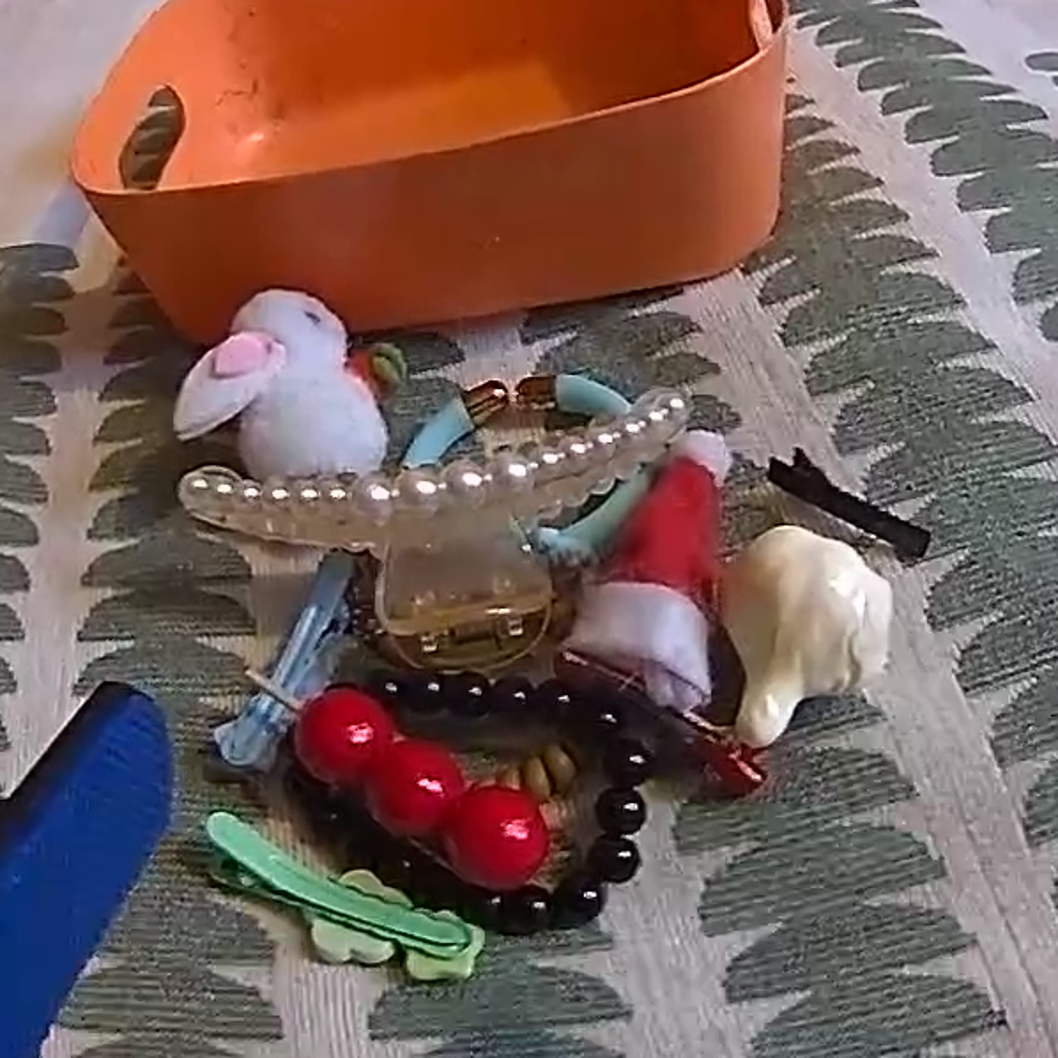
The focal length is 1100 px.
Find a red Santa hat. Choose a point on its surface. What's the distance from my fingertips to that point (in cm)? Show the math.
Where the fingertips would meet: at (630, 685), depth: about 12.9 cm
Red Santa hat: at (644, 607), depth: about 20.0 cm
Forward = object depth - fingertip depth = 20.0 - 12.9 = 7.1 cm
Right of the fingertips: about 0.3 cm
Down from the fingertips: about 0.5 cm
Straight-line distance = sqrt(forward^2 + right^2 + down^2) = sqrt(7.1^2 + 0.3^2 + 0.5^2) = 7.1 cm
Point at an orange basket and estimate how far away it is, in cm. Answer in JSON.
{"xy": [398, 184], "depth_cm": 25.0}
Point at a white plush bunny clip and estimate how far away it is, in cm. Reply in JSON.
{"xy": [282, 375], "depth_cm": 24.9}
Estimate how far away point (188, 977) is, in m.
0.17
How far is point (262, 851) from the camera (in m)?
0.19
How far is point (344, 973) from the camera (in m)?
0.18
